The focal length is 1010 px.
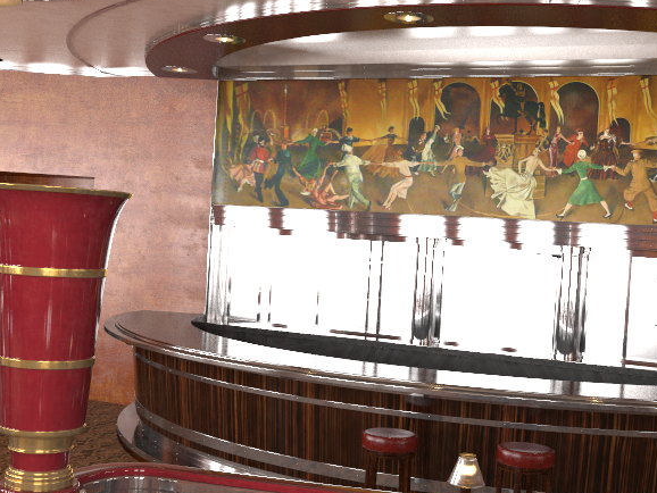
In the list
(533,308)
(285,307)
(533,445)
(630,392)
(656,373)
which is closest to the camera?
(533,445)

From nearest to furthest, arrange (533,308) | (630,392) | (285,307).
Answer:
(630,392)
(533,308)
(285,307)

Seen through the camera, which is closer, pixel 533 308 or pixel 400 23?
pixel 400 23

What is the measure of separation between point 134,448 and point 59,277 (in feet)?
20.6

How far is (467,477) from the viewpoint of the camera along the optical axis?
11.4ft

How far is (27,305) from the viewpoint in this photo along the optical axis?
245cm

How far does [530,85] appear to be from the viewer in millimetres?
9346

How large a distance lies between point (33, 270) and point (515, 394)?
14.5 feet

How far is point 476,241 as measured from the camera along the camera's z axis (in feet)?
32.0

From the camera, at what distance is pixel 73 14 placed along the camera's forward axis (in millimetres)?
8137

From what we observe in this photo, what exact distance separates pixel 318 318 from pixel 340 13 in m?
4.09

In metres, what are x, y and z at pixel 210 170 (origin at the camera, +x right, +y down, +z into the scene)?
(-1.25, -0.80, 10.76)

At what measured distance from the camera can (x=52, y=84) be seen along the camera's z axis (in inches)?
438

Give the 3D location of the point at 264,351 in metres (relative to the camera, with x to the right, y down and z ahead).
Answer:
(-0.49, 0.80, 7.67)

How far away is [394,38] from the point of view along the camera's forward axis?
927cm

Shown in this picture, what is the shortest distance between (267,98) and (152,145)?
136 centimetres

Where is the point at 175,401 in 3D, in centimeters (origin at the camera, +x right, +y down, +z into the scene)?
(-122, 124, 806)

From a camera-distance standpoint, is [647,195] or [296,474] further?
[647,195]

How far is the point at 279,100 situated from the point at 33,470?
8.26 metres

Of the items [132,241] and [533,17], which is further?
[132,241]

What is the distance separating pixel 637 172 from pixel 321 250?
10.8 feet

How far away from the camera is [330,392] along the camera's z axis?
6919 millimetres

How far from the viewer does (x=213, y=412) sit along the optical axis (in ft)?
25.1
